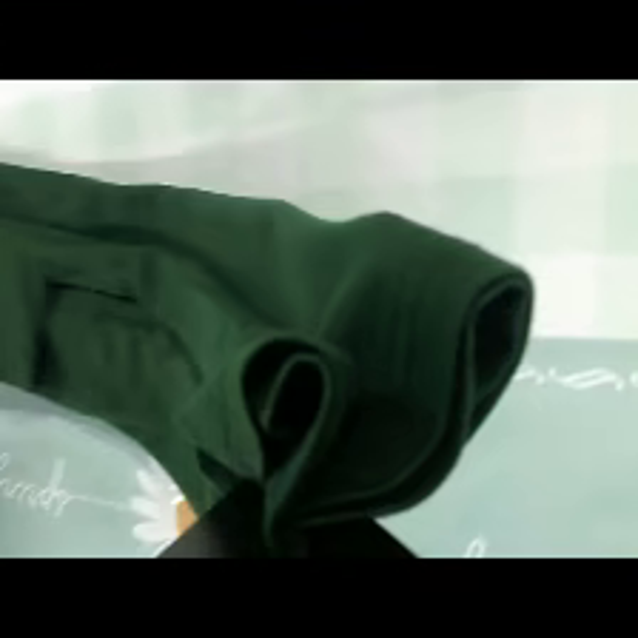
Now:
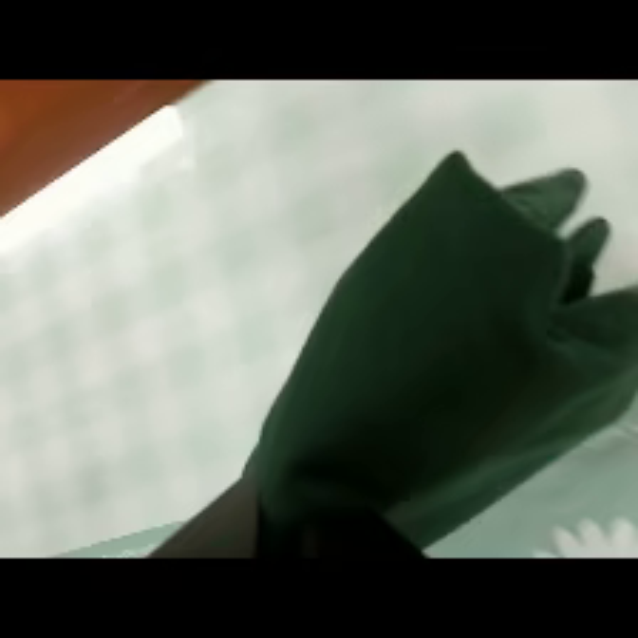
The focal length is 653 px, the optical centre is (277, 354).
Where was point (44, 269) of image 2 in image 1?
out of view
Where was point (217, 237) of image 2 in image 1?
out of view
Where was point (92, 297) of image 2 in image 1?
out of view
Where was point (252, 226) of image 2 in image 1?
out of view
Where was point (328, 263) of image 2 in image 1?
out of view
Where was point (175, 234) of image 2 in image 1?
out of view
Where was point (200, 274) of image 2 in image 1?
out of view
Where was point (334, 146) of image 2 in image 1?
out of view
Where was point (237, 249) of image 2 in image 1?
out of view
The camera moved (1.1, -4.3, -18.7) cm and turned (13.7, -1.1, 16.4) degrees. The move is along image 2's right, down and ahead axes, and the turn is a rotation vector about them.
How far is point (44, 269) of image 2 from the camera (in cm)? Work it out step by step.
Match in image 1: out of view, so can't triangulate
Depth by eye ≈ 72.2 cm
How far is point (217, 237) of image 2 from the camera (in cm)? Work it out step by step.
Match in image 1: out of view, so can't triangulate
Depth by eye ≈ 60.7 cm
